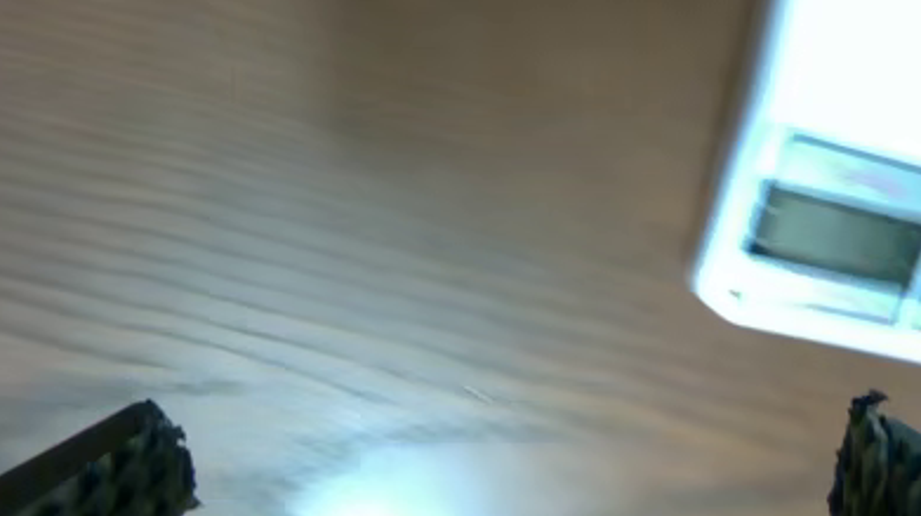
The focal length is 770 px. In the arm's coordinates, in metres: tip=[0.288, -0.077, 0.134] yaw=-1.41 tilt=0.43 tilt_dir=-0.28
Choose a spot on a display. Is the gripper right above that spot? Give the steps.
Display: pixel (823, 234)
Where the gripper would land: (424, 265)
Offset right in the image ≈ 0.122 m
Offset up in the image ≈ 0.011 m
Image right, in the arm's axes = (cos(yaw), sin(yaw)) = (cos(-1.41), sin(-1.41)) = (0.160, -0.987)
Image up, in the arm's axes = (-sin(yaw), cos(yaw)) = (0.987, 0.160)
Move = offset right × image right + offset up × image up = 0.122 × (0.160, -0.987) + 0.011 × (0.987, 0.160) = (0.030, -0.119) m
Goal = tip + move = (0.288, -0.077) + (0.030, -0.119) = (0.318, -0.196) m
Distance to move = √(0.030² + (-0.119)²) = 0.123 m
Lined up (within 0.02 m)? 0.123 ≥ 0.02, so no
